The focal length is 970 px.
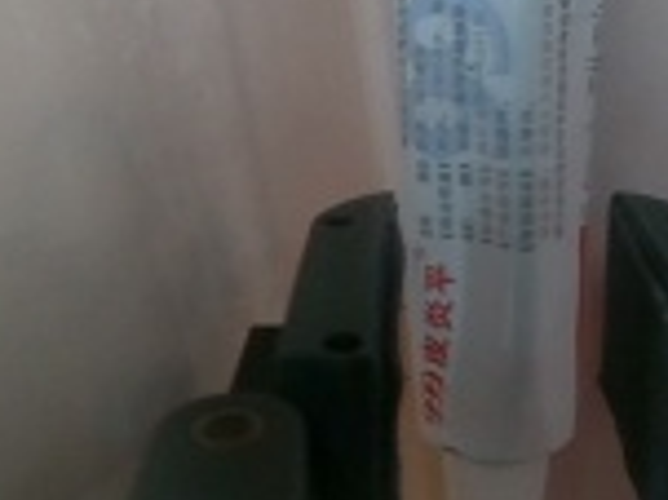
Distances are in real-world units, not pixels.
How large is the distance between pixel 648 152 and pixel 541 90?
5.4 cm

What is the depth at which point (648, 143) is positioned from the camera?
5.31 inches

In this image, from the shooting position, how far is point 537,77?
87 millimetres

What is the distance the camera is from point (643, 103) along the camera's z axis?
0.439 ft

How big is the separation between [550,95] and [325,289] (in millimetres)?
28

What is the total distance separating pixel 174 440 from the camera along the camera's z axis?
0.237ft

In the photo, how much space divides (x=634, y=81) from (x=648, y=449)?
0.067m

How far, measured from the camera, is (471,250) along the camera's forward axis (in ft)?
0.301

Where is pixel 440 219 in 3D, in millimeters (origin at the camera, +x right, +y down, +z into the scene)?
(10, -3, 92)

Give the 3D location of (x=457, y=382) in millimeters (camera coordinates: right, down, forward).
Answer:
(12, 13, 96)

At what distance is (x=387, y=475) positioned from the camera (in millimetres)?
82

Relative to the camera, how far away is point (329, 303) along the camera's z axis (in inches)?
3.37

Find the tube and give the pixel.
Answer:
(502, 86)

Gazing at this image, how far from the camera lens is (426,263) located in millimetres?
94
